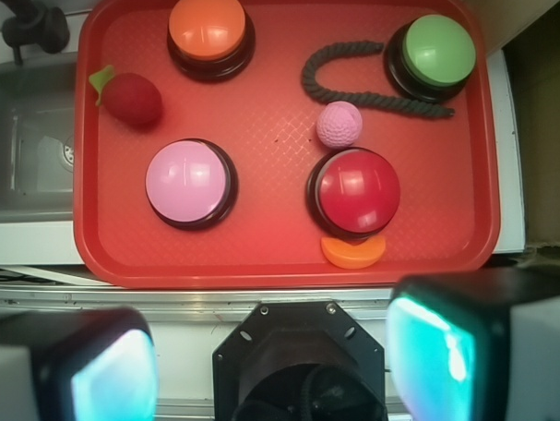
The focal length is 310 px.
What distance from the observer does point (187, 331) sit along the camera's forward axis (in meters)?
0.28

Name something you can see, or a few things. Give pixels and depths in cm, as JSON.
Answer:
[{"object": "orange-topped button", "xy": [208, 30], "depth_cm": 26.5}, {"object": "orange slice toy", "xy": [354, 252], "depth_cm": 28.0}, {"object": "pink button", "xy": [188, 184], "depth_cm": 25.7}, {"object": "green-topped button", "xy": [434, 54], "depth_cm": 27.1}, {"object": "red tray", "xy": [268, 258], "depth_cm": 28.8}, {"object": "red-topped button", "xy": [358, 190], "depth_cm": 26.0}]

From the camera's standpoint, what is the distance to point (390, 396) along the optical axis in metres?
0.28

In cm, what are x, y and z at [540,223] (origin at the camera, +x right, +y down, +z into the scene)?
(27.3, 1.4, 30.4)

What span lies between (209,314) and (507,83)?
0.39 meters

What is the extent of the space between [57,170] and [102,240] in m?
0.09

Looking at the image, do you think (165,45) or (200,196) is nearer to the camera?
(200,196)

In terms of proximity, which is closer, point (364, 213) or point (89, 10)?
point (364, 213)

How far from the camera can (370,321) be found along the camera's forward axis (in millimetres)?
284

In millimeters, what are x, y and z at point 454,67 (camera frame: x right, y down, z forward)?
(160, -131, 273)

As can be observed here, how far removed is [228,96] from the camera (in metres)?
0.30

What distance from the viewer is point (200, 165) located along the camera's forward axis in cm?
25.8

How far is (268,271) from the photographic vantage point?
28.3 cm

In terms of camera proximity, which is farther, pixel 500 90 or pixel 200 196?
pixel 500 90

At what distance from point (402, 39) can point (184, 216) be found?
259 millimetres

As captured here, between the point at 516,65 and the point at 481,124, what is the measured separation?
3.88 inches

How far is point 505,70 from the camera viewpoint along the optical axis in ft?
1.03

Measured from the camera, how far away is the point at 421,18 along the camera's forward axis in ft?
0.91
